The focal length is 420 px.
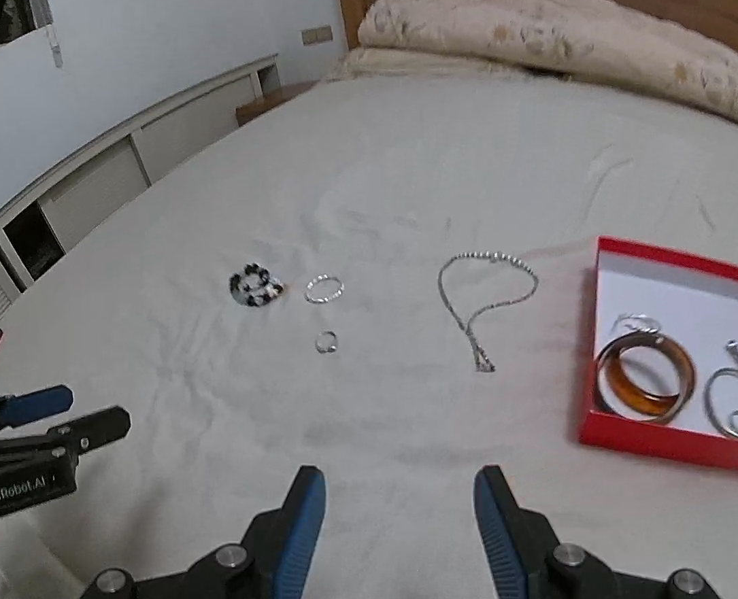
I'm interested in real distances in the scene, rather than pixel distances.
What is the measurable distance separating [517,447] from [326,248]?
303 millimetres

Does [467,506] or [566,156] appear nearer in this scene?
[467,506]

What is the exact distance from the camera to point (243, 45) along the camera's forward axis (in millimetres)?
1702

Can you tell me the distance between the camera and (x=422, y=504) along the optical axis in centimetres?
22.5

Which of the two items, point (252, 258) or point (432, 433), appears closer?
point (432, 433)

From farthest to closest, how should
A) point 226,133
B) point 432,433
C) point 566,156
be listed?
point 226,133 > point 566,156 > point 432,433

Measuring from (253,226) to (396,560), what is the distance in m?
0.461

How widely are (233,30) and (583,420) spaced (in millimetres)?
2108

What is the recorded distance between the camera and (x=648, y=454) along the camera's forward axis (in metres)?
0.210

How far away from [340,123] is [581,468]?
2.876ft

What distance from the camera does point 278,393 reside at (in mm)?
315

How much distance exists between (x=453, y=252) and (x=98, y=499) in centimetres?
40.0

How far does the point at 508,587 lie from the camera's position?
0.066 m

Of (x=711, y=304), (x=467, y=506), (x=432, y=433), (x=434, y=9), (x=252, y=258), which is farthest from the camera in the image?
(x=434, y=9)

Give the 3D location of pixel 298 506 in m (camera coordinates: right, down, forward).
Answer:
(-0.017, 0.046, 0.085)

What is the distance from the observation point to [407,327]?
0.344 meters

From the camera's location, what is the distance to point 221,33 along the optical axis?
156.1 cm

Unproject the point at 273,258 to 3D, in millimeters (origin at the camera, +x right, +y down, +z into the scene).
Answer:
(-108, -48, 470)

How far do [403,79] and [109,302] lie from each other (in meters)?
1.156

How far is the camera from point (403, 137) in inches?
29.10

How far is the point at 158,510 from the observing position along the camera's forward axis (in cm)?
24.7

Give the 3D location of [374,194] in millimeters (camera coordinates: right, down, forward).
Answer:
(6, -142, 554)
